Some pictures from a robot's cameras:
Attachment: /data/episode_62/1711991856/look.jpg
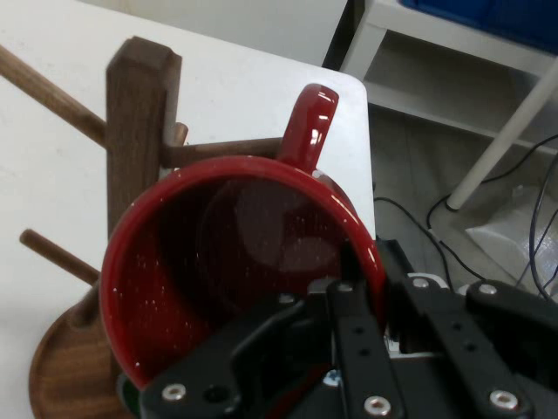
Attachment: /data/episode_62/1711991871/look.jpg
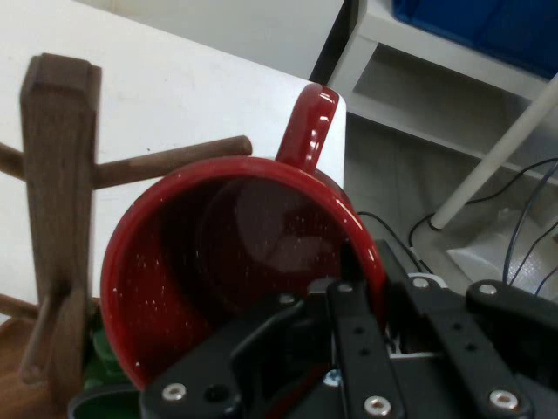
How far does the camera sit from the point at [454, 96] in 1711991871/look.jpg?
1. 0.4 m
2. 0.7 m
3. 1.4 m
3. 1.4 m
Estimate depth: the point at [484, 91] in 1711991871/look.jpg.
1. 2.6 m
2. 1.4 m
2. 1.4 m
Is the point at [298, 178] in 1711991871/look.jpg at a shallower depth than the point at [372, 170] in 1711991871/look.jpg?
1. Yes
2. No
1. Yes
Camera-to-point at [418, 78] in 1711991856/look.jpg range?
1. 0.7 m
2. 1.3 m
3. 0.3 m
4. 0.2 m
2. 1.3 m
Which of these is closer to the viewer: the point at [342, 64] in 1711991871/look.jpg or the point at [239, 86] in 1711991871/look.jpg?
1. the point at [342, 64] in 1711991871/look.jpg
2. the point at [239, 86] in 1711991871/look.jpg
2. the point at [239, 86] in 1711991871/look.jpg
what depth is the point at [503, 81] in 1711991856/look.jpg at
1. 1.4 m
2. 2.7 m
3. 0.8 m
1. 1.4 m
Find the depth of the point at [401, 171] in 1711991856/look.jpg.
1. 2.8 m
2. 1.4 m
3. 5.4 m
2. 1.4 m
